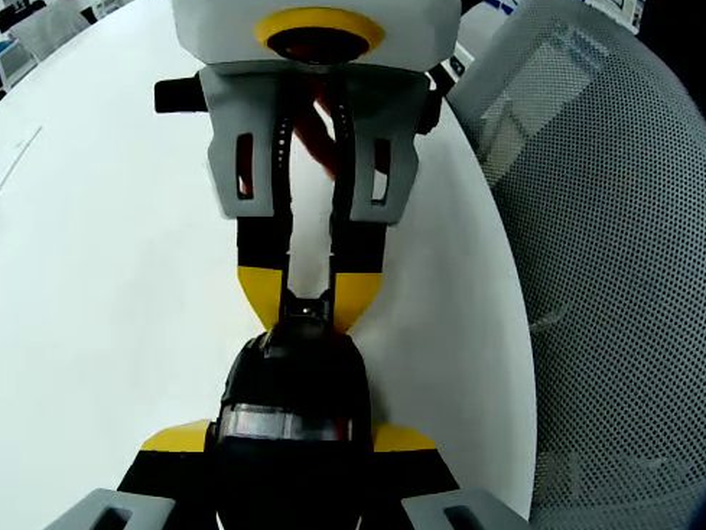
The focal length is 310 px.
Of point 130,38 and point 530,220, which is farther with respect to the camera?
point 130,38

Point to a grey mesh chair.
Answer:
[638, 269]

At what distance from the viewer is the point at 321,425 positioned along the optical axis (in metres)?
0.071

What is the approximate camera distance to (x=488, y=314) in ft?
0.601

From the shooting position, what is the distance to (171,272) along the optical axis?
17.2cm

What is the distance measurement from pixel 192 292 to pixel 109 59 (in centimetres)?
60.9

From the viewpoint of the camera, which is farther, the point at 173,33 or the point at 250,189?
the point at 173,33

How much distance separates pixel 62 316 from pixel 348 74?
0.236 metres

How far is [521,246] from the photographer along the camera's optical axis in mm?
237

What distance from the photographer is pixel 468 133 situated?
31.2 centimetres

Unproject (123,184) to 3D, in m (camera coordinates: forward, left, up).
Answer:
(0.204, 0.194, 0.073)

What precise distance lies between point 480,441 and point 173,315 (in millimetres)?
196

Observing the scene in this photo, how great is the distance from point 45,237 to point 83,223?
5.2cm

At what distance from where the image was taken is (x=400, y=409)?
0.495ft

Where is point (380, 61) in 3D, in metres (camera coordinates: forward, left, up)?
(0.072, -0.010, 0.056)

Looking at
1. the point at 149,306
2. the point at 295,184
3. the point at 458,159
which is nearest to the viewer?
the point at 149,306

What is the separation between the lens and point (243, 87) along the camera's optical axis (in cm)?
10.0

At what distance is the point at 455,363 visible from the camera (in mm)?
166
